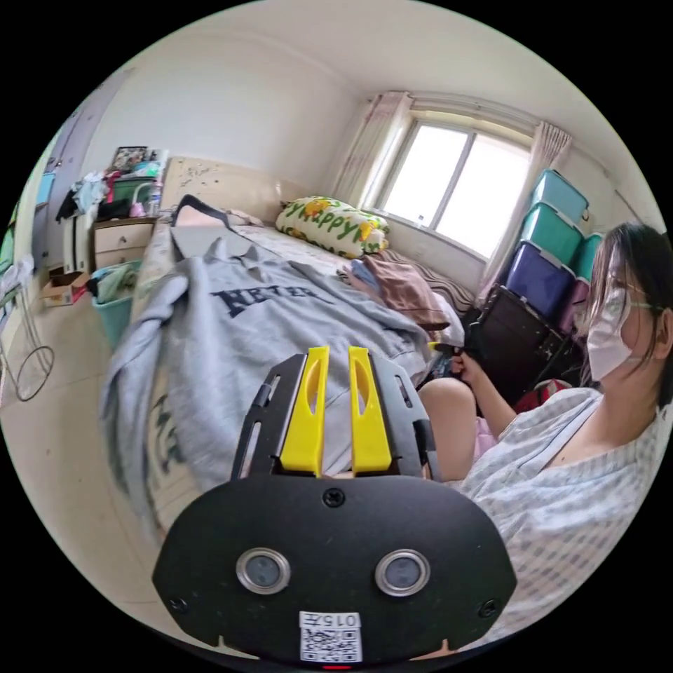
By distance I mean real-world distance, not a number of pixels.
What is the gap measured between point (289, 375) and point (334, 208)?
75.81 inches

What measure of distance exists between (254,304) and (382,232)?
1.608m

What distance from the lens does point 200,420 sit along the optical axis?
160 mm

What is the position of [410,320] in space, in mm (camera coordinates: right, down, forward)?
(234, -75, 627)

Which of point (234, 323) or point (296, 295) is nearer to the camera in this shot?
point (234, 323)

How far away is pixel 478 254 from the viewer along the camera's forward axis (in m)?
1.423

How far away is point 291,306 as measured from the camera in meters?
0.456

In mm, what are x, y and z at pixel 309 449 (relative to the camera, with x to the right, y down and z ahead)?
(-11, 38, 65)

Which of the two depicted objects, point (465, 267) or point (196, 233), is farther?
point (465, 267)

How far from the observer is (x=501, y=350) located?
0.962 meters

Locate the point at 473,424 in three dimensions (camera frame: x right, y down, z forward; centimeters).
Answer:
(30.4, 18.4, 36.5)

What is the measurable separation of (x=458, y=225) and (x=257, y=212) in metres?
2.152

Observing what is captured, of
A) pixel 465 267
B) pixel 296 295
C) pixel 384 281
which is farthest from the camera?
pixel 465 267

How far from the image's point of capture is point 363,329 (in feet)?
1.578

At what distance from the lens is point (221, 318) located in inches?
12.96

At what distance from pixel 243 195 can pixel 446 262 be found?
2.183 metres

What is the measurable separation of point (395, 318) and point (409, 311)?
0.571ft

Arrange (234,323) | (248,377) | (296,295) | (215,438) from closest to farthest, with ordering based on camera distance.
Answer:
1. (215,438)
2. (248,377)
3. (234,323)
4. (296,295)

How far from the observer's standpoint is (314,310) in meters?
0.495

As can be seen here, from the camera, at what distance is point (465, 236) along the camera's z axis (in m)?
1.564

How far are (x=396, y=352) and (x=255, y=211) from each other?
226.9 centimetres

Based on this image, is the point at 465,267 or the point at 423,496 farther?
the point at 465,267

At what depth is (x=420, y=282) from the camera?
0.826 metres
